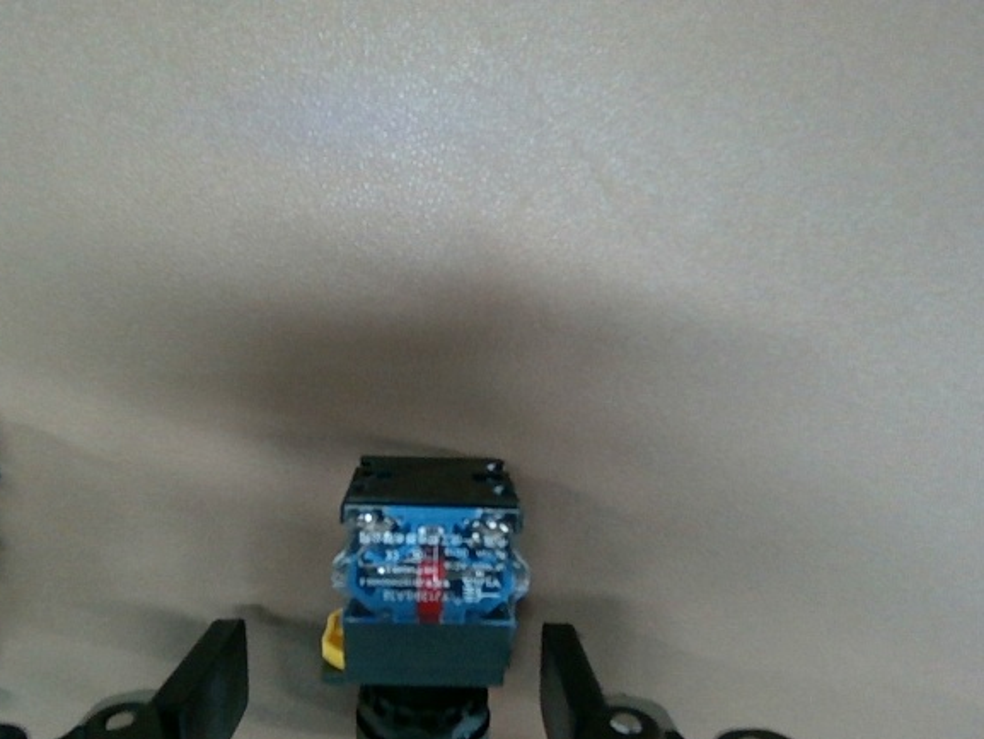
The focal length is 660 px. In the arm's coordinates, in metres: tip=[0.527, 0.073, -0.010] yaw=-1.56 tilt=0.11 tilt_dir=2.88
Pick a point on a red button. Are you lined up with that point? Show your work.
Red button: at (425, 649)
Going straight down, the gripper lands at: (398, 652)
Error right in the picture ≈ 0.008 m
Error up in the picture ≈ 0.022 m
Picture right, in the arm's axes = (cos(yaw), sin(yaw)) = (cos(-1.56), sin(-1.56)) = (0.011, -1.000)
Picture up, in the arm's axes = (-sin(yaw), cos(yaw)) = (1.000, 0.011)
Move = error right * picture right + error up * picture up = 0.008 * (0.011, -1.000) + 0.022 * (1.000, 0.011) = (0.022, -0.008) m
Goal = tip + move = (0.527, 0.073) + (0.022, -0.008) = (0.549, 0.065) m
Length of the move = sqrt(0.022^2 + (-0.008)^2) = 0.023 m
Lined up (within 0.02 m)? 0.023 >= 0.02, so no
